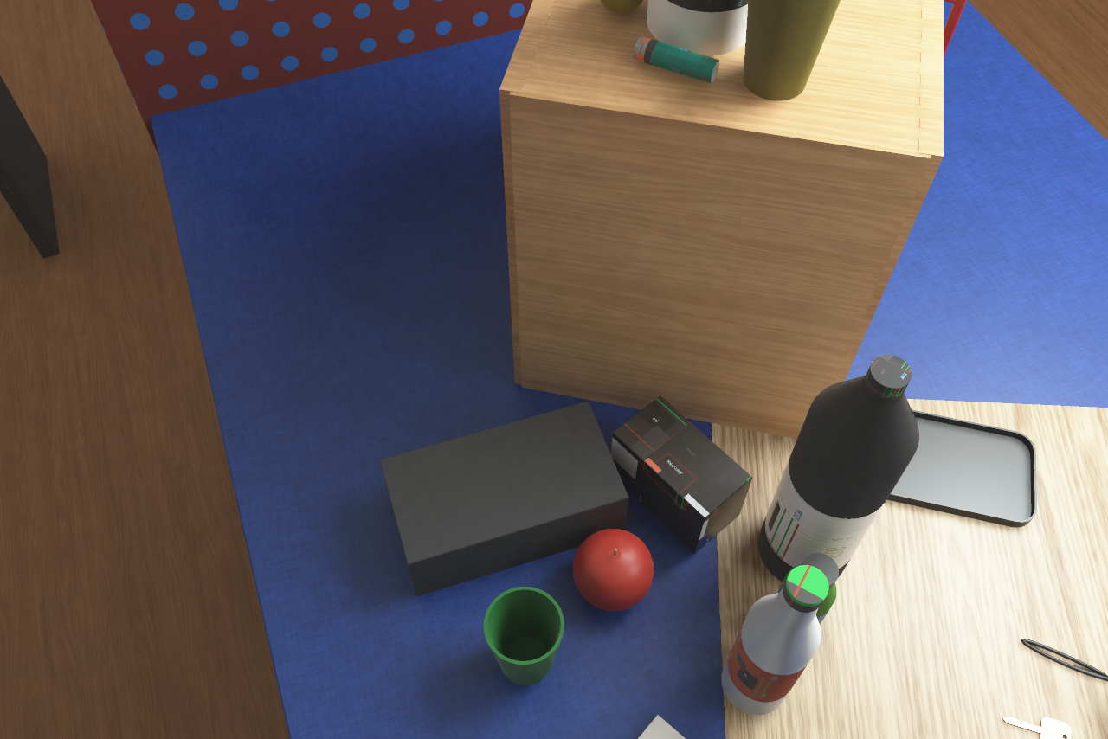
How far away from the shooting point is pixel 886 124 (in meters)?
0.742

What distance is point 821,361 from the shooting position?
0.942 metres

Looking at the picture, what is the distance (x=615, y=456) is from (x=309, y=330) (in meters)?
0.393

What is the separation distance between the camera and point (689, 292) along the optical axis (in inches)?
35.55

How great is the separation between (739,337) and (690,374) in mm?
83

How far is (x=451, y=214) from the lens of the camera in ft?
4.076

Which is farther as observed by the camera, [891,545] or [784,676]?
[891,545]

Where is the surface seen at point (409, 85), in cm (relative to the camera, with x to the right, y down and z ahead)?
(-20.1, -39.4, 137.9)

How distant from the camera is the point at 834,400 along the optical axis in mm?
778

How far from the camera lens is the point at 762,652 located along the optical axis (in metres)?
0.785

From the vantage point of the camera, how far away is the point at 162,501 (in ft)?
6.147

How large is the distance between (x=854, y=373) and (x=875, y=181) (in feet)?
1.305

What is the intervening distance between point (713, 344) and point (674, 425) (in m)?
0.087

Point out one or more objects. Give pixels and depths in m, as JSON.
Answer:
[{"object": "tray", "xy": [970, 472], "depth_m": 1.034}, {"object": "cup", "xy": [524, 632], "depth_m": 0.929}]

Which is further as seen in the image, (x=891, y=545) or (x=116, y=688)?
(x=116, y=688)

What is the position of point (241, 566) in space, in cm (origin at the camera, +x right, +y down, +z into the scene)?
(-56.6, 35.6, 180.1)

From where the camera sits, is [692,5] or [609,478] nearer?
[692,5]

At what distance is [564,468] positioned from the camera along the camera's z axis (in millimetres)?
951
